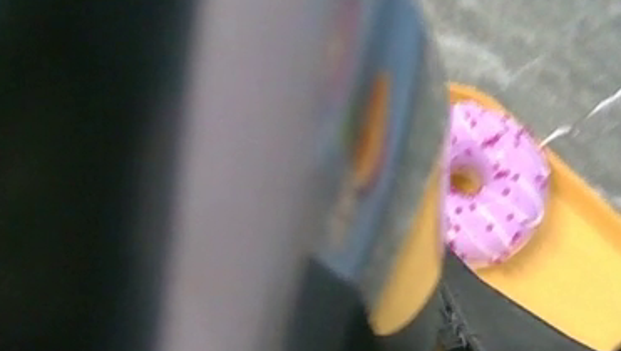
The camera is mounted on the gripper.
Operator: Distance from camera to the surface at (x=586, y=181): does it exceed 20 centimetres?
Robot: yes
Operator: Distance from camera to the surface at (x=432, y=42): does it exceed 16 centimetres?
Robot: yes
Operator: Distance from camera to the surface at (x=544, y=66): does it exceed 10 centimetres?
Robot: yes
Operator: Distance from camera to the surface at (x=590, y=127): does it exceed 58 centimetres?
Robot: no
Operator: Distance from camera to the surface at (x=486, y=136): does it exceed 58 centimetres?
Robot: no
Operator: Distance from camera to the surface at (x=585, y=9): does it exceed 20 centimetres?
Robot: yes
